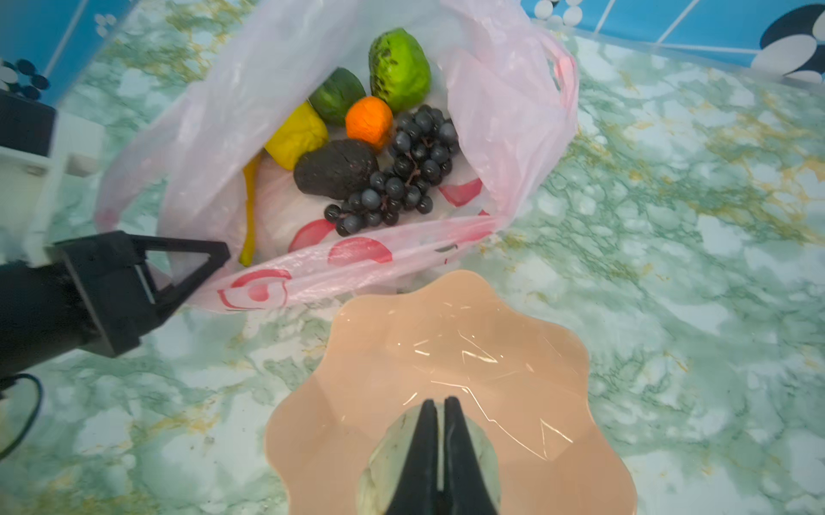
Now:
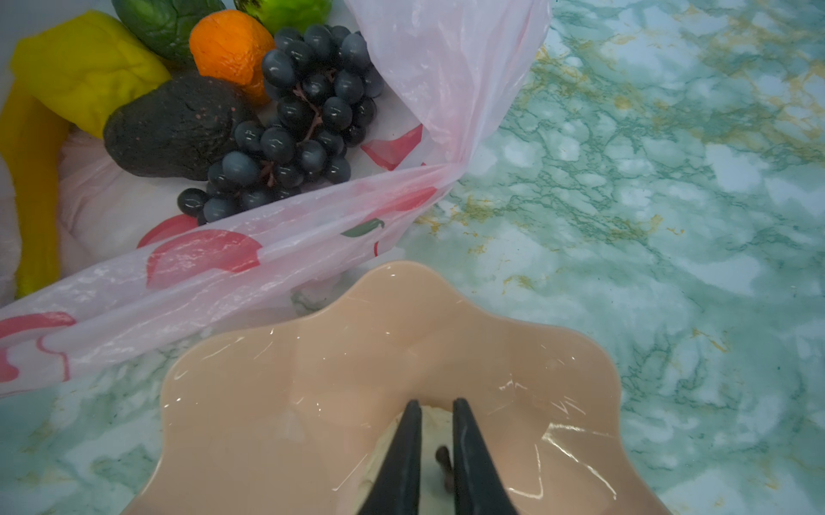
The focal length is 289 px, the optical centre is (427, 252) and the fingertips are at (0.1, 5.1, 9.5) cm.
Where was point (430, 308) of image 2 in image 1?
[476, 301]
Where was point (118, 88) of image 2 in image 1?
[304, 141]
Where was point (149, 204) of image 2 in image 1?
[303, 209]
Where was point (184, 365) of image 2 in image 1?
[344, 308]
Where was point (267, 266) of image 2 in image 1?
[392, 262]
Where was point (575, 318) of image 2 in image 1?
[574, 327]
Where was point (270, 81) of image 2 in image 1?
[393, 147]
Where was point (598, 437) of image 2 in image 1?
[572, 398]
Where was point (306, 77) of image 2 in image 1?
[414, 145]
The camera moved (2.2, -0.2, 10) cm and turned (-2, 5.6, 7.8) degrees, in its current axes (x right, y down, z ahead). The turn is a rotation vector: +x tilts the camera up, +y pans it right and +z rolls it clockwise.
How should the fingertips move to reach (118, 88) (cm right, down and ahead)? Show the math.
Match in image 1: (304, 141)
Lens distortion: small
With the camera's turn undone = (304, 141) rotated by (2, -5.6, -7.8) degrees = (251, 144)
Shift in x = 251 - 118 = 133 px
Pixels from centre = 251 - 427 = -176 px
Depth = (focal length * move right - pixels from centre * move ahead) / shift = (289 * 2.2 - (-176) * 10) / 133 = (635.8 - (-1760)) / 133 = 2395.8 / 133 = 18.0 cm
Right of the camera ≈ -19.4 cm
Down from the camera ≈ -9.6 cm
From the fingertips = (right, down, depth) - fingertips = (-19.4, -9.6, 18.0) - (0.1, 5.1, 9.5) = (-19.5, -14.7, 8.5) cm
Between the fingers? no
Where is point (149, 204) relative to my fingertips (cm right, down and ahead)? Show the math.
Match in image 1: (303, 209)
Lens distortion: small
With the camera's turn undone = (303, 209) rotated by (2, -5.6, -7.8) degrees = (262, 216)
Shift in x = 262 - 149 = 113 px
Pixels from centre = 262 - 427 = -165 px
Depth = (focal length * move right - pixels from centre * move ahead) / shift = (289 * 2.2 - (-165) * 10) / 113 = (635.8 - (-1650)) / 113 = 2285.8 / 113 = 20.2 cm
Right of the camera ≈ -19.7 cm
Down from the camera ≈ -3.2 cm
From the fingertips = (right, down, depth) - fingertips = (-19.7, -3.2, 20.2) - (0.1, 5.1, 9.5) = (-19.8, -8.3, 10.7) cm
Between the fingers? no
